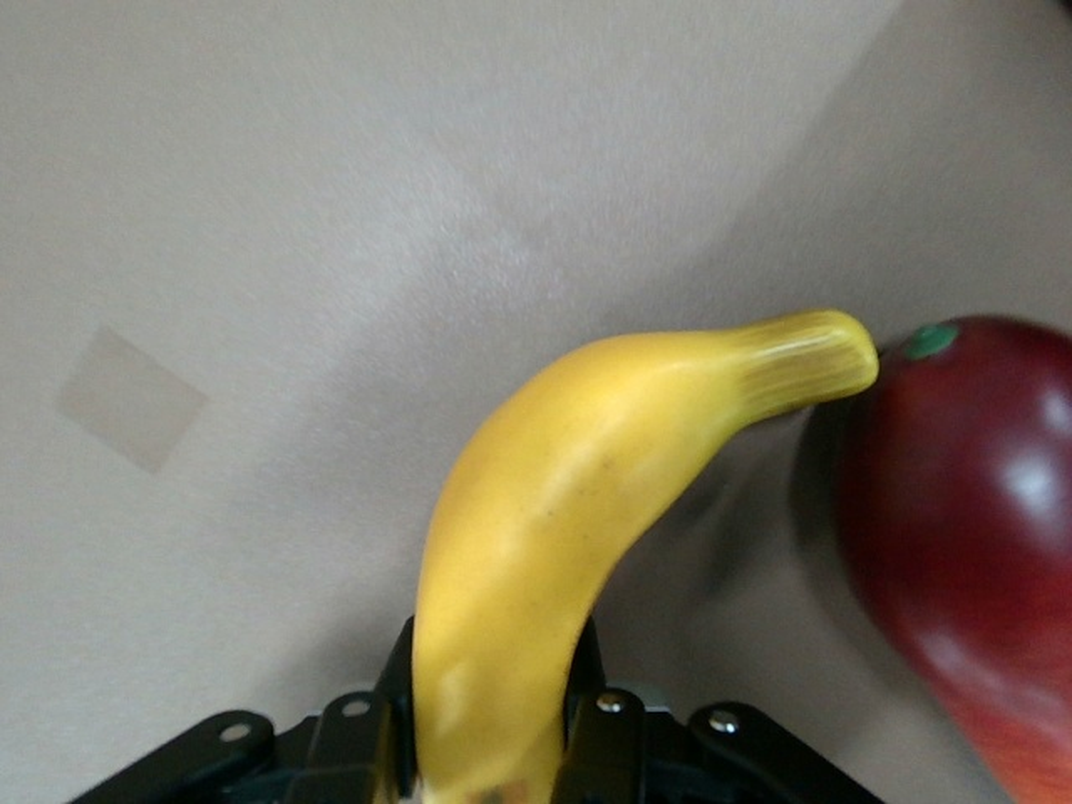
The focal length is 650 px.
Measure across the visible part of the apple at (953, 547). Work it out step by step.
Real span ≈ 7.6 cm
Opposite edges: (953, 319), (953, 716)
Span in pixels = 716 − 319 = 397 px
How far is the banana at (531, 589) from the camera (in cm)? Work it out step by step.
Real span ≈ 10.0 cm
Opposite edges: (415, 740), (735, 329)
Span in pixels = √((735 − 415)² + (740 − 329)²) = 521 px
Distance = focal length × real span ÷ span in pixels = 650 × 10.0 ÷ 521 = 12.5 cm
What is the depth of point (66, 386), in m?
0.15
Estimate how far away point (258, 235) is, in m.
0.15
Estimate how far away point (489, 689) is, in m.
0.12
